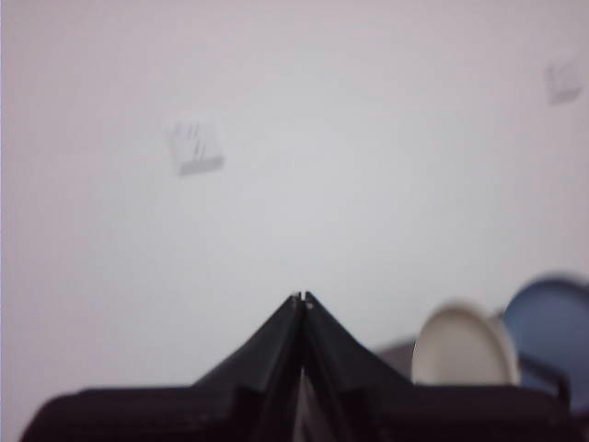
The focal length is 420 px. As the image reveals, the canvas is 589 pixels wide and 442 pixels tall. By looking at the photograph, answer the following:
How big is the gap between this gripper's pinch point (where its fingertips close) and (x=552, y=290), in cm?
62.9

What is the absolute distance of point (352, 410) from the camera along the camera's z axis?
0.219ft

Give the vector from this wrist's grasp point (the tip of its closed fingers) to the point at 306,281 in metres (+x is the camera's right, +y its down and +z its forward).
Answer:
(0.011, 0.095, 0.718)

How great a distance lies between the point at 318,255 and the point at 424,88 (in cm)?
41.0

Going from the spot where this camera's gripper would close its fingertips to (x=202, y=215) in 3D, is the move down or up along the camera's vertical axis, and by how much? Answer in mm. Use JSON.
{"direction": "up", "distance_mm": 39}

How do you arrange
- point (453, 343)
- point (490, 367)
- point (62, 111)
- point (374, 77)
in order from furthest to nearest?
point (374, 77) > point (62, 111) > point (453, 343) > point (490, 367)

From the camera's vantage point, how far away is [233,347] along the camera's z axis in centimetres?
82.7

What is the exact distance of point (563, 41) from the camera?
0.936 metres

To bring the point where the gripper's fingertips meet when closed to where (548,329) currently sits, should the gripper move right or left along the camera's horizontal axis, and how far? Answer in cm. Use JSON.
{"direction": "right", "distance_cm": 36.5}

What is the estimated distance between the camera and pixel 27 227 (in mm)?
711

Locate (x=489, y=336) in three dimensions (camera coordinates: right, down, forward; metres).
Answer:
(0.238, 0.146, 0.533)

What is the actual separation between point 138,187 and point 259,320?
1.127ft

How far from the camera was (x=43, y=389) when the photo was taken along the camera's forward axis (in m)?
0.748

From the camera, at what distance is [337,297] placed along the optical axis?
34.38 inches

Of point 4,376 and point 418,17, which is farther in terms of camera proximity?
point 418,17

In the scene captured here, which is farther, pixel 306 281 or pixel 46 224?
pixel 306 281

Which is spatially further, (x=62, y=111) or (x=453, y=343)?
(x=62, y=111)

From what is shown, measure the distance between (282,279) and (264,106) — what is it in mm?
339

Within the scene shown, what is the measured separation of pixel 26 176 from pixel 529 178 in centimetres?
100.8

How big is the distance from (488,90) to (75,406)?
100.3 cm

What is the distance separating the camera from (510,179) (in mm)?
939

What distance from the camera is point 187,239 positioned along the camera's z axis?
777 mm

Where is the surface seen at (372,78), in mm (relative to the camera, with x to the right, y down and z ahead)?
(142, -288, 842)

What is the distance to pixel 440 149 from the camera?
893mm

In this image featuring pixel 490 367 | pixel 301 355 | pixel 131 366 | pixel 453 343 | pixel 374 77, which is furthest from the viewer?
pixel 374 77

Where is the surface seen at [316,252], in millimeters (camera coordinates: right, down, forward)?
(30, 63, 848)

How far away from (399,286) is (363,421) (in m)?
0.879
